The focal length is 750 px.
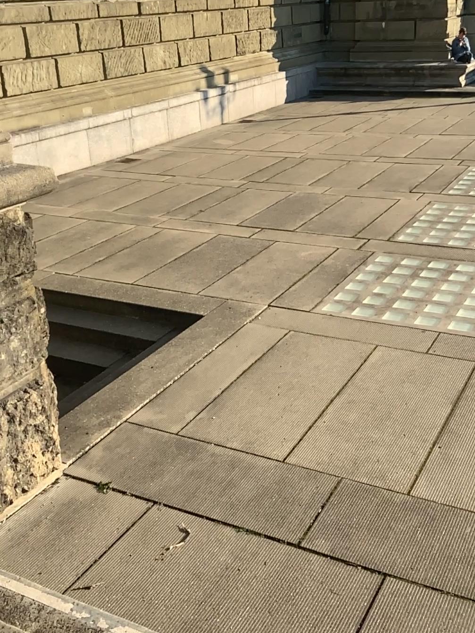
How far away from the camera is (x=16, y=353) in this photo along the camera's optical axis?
3875 mm

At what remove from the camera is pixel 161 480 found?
430 centimetres

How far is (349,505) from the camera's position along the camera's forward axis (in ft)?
13.0

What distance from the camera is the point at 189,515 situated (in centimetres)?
399

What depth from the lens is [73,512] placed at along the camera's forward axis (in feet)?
13.4

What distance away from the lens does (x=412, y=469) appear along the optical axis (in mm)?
4189

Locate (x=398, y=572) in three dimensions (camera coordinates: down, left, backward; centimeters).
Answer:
(118, -74, -352)

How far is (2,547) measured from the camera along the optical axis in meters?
3.78

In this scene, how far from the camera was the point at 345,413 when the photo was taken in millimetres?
4759

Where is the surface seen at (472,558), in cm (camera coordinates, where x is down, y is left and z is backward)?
(113, -110, -357)

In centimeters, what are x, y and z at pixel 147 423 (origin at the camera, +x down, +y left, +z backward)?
(68, 57, -489)

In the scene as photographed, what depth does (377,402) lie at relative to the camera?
4830 millimetres
